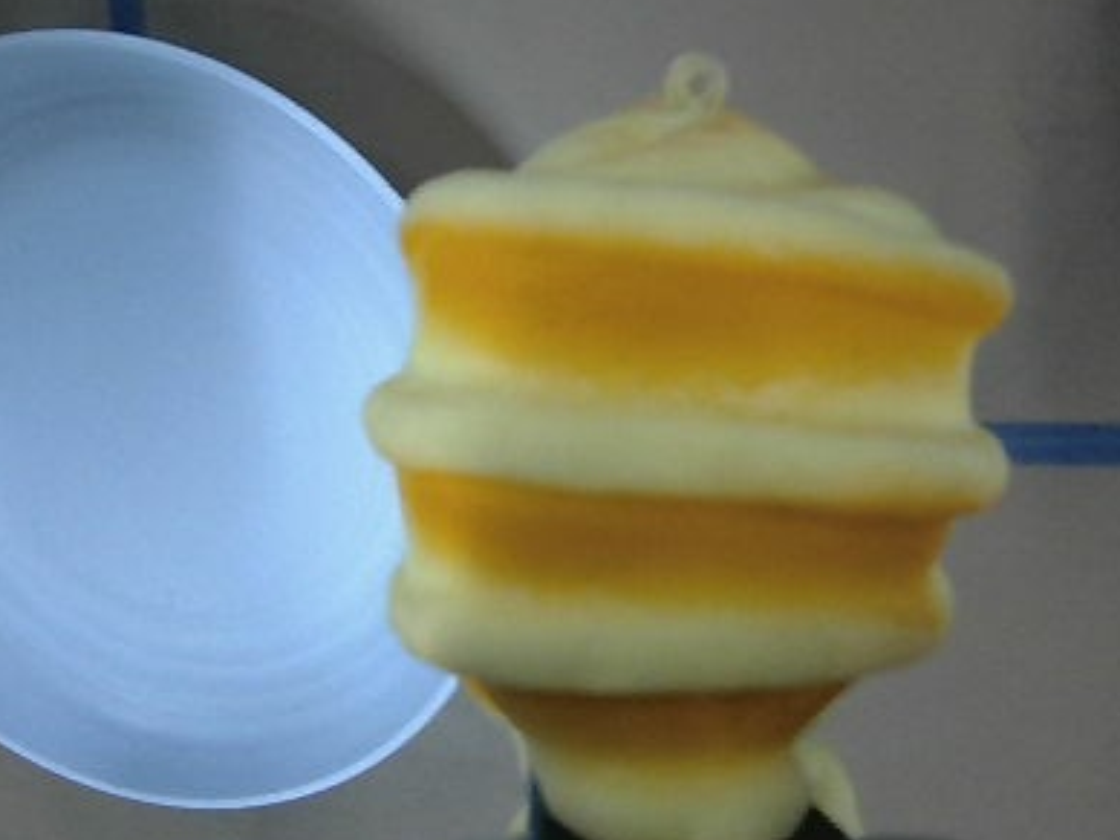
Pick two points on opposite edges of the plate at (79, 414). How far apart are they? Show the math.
True size ~ 19.6 cm
Edges: (56, 29), (143, 800)
Apparent size = sqrt((143 - 56)**2 + (800 - 29)**2) = 776 px
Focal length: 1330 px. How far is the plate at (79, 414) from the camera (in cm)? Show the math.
Depth = focal length * true size / apparent size = 1330 * 19.6 / 776 = 33.6 cm
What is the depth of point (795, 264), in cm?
11.1
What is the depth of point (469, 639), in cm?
11.2
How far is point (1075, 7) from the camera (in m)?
0.263
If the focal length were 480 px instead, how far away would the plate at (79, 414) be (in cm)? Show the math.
Depth = focal length * true size / apparent size = 480 * 19.6 / 776 = 12.1 cm
